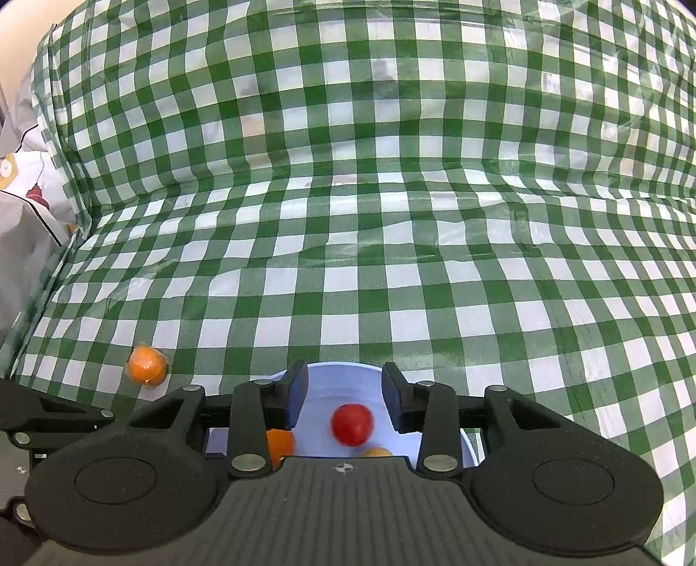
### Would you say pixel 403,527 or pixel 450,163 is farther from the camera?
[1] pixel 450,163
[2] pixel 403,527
[1]

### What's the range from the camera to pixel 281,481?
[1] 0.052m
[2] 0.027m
[1]

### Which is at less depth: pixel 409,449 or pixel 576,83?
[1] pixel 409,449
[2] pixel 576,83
[1]

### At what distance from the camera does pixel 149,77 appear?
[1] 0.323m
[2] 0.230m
[1]

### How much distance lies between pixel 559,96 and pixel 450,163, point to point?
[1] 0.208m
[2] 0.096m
[1]

